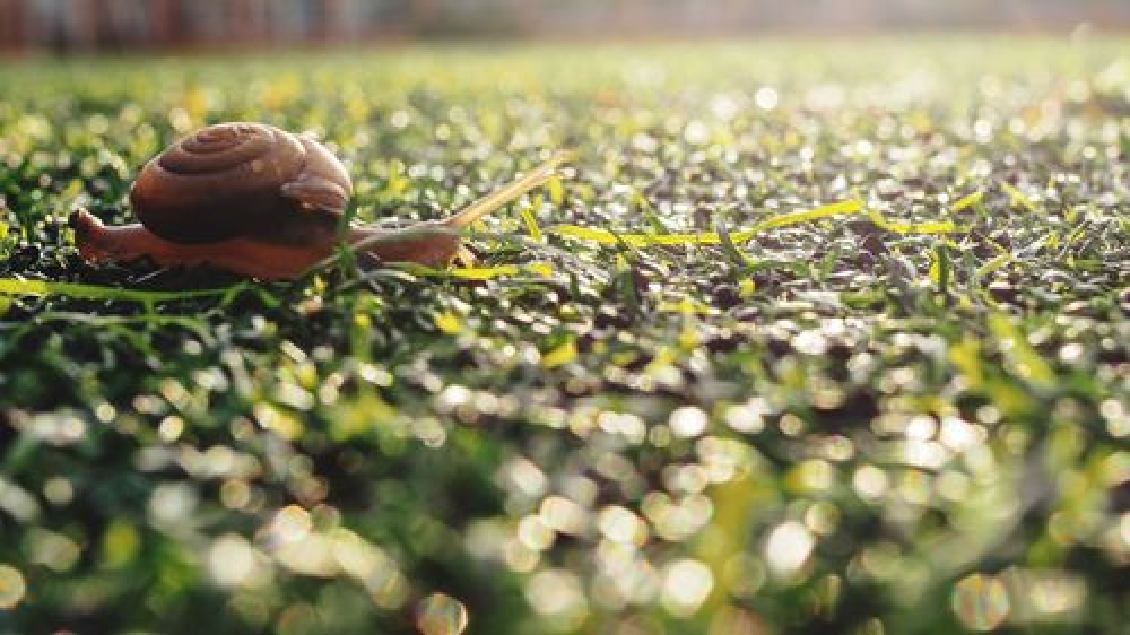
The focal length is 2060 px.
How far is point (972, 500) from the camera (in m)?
0.200
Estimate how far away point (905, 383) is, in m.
0.230
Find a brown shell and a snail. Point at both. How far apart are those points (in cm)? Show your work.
Brown shell: at (240, 186), depth: about 27.0 cm
Snail: at (265, 209), depth: about 26.9 cm
Gap in the image plane: about 0.5 cm
Depth gap = 27.0 - 26.9 = 0.1 cm
Total distance = sqrt(gap in the image plane^2 + depth gap^2) = sqrt(0.5^2 + 0.1^2) = 0.5 cm
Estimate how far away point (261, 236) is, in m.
0.268
